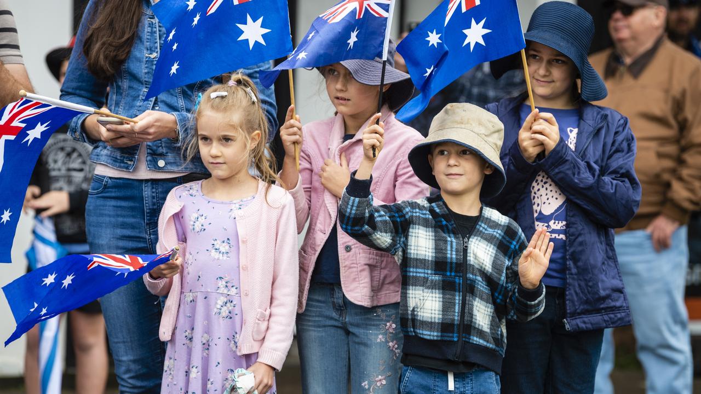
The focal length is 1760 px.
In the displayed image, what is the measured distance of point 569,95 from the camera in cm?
691

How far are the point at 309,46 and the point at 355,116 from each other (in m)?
0.51

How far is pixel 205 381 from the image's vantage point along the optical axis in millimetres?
6074

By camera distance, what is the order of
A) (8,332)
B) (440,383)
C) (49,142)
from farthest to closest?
1. (8,332)
2. (49,142)
3. (440,383)

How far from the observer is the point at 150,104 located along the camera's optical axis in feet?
20.7

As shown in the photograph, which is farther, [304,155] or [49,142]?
[49,142]

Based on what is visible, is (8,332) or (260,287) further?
(8,332)

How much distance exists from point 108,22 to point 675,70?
4.33 metres

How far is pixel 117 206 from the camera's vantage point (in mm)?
6293

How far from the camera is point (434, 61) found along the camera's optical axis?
6.51m

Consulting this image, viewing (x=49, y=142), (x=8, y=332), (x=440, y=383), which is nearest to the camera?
(x=440, y=383)

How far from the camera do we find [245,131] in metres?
6.28

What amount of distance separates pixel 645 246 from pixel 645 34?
4.09 feet

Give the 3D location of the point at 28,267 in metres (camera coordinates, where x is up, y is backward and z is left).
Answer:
(-0.39, -9.73, 1.78)

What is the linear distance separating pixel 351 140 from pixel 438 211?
2.11ft

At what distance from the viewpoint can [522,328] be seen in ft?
21.5

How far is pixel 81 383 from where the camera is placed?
921 centimetres

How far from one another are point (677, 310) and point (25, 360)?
356 centimetres

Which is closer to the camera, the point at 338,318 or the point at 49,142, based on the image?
the point at 338,318

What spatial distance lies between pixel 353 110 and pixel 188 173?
0.69 metres

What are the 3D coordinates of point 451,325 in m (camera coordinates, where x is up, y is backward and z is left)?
(-0.44, -6.01, -0.34)

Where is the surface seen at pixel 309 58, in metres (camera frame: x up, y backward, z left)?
(0.50, -6.37, 0.15)

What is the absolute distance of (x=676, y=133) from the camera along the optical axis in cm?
964
